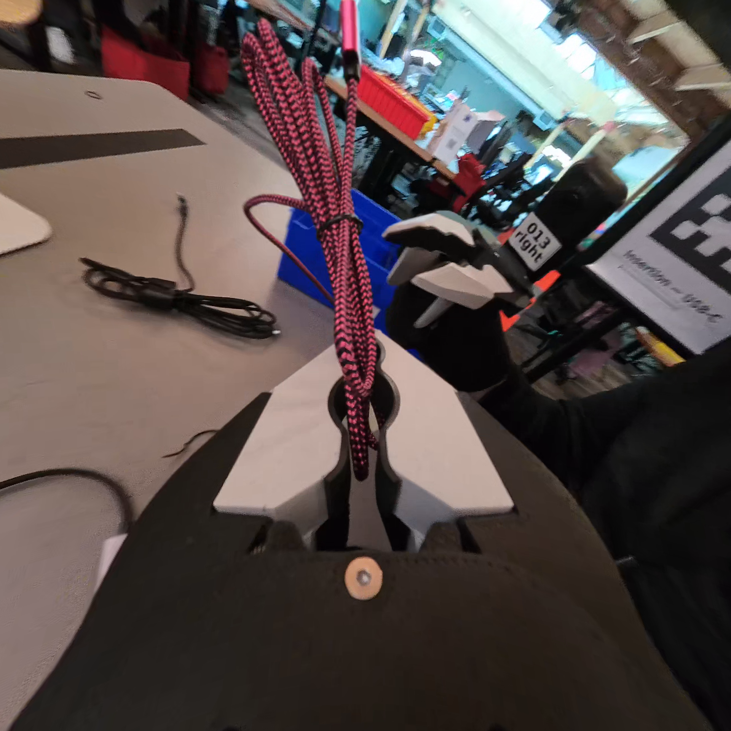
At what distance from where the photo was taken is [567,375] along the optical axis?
8.765ft

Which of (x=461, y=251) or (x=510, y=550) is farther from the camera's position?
(x=461, y=251)

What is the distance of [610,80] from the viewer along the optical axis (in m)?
4.96

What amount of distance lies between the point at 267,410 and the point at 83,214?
42.5 cm

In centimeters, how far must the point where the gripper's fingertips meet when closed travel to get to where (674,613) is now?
32.9

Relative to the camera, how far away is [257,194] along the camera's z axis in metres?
0.57

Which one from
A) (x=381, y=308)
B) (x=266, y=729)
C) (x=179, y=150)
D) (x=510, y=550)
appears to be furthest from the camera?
(x=179, y=150)

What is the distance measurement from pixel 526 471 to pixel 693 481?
346mm

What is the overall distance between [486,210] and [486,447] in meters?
3.88

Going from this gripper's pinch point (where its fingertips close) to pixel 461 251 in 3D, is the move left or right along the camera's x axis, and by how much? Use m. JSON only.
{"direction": "right", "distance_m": 0.072}

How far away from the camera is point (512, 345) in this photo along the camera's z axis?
265.0cm

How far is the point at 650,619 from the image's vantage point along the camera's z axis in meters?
0.24

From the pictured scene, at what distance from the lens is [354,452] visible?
0.12 m

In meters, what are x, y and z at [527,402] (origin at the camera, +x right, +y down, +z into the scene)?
(0.213, 0.049, 0.405)

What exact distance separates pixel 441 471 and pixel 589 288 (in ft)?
9.24

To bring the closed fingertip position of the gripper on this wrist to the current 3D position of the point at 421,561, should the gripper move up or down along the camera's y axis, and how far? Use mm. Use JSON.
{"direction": "down", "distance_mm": 48}

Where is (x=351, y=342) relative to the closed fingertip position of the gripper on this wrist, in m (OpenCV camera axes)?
(-0.005, 0.007, -0.045)

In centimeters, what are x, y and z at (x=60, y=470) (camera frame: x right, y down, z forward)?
(-19.9, 6.8, 20.0)

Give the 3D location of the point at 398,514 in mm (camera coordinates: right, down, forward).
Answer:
(8, 37, 76)

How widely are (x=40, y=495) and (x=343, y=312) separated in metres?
0.24

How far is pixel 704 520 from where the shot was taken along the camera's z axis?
0.848ft

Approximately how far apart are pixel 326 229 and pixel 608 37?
25.189ft

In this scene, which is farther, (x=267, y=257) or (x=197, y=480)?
(x=267, y=257)

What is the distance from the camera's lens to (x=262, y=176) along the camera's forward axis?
0.62 m

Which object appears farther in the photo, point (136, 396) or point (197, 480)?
point (136, 396)

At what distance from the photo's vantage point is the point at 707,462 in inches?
11.07

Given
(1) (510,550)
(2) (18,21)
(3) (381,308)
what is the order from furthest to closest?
1. (3) (381,308)
2. (2) (18,21)
3. (1) (510,550)
